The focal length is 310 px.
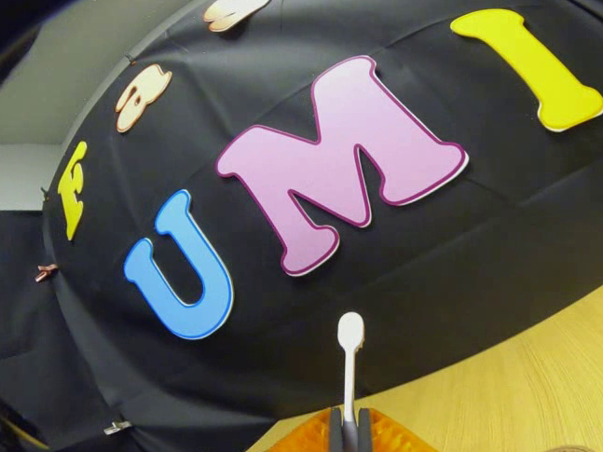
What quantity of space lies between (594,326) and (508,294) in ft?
0.56

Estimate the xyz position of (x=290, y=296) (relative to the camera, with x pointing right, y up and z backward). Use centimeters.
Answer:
(-2.2, -14.7, -53.8)

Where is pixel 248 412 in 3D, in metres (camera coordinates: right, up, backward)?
(-0.158, -0.538, -0.634)

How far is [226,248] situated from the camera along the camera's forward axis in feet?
1.86

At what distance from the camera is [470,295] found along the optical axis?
425 millimetres

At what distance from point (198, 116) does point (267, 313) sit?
0.48m

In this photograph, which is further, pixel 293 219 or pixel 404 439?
pixel 293 219

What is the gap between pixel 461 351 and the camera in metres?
0.44

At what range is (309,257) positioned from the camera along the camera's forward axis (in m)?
0.51

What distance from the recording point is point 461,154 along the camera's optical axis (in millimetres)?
401

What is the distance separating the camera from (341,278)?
499 millimetres

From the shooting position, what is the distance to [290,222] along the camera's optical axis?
20.20 inches

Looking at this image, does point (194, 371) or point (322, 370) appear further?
point (194, 371)

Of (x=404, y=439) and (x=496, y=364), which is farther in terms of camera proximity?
(x=496, y=364)

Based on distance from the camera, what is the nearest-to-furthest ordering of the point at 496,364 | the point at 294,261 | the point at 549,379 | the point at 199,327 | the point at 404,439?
the point at 404,439, the point at 549,379, the point at 496,364, the point at 294,261, the point at 199,327

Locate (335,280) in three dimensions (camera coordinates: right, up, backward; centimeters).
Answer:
(5.7, -10.7, -50.4)

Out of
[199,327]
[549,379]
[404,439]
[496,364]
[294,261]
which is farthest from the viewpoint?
[199,327]

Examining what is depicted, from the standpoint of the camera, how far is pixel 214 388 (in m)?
0.65

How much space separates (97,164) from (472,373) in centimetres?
107.1

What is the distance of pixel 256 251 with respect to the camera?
54.5cm

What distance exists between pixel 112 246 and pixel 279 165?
53.2cm

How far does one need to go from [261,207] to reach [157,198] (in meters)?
0.28

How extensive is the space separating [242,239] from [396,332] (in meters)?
0.34
